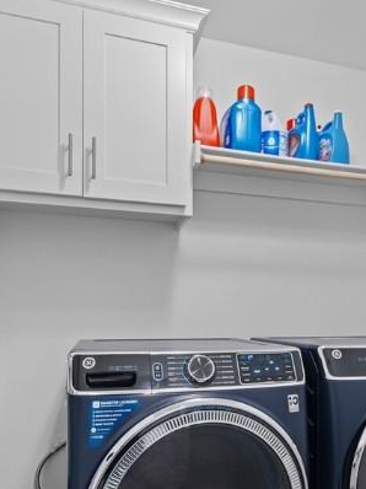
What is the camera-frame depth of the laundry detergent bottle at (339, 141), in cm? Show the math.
Edge pixels: (338, 111), (339, 163)
Physical size parallel to the image plane ≈ 25.1 cm
Size in pixels = √((339 − 338)² + (163 − 111)²) = 52 px
Focal length ≈ 460 px
Depth = focal length × physical size / size in pixels = 460 × 25.1 / 52 = 222.0 cm
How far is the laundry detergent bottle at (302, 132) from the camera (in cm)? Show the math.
Edge pixels: (307, 103), (307, 160)
Physical size parallel to the image plane ≈ 26.9 cm
Size in pixels = 160 − 103 = 57 px
Depth = focal length × physical size / size in pixels = 460 × 26.9 / 57 = 217.1 cm
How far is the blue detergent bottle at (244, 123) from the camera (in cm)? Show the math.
Edge pixels: (243, 84), (241, 151)
Physical size parallel to the image plane ≈ 29.5 cm
Size in pixels = √((243 − 241)² + (151 − 84)²) = 67 px
Depth = focal length × physical size / size in pixels = 460 × 29.5 / 67 = 202.5 cm
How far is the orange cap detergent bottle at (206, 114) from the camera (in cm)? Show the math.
Edge pixels: (204, 89), (206, 146)
Physical size parallel to the image plane ≈ 25.3 cm
Size in pixels = √((206 − 204)² + (146 − 89)²) = 57 px
Depth = focal length × physical size / size in pixels = 460 × 25.3 / 57 = 204.2 cm
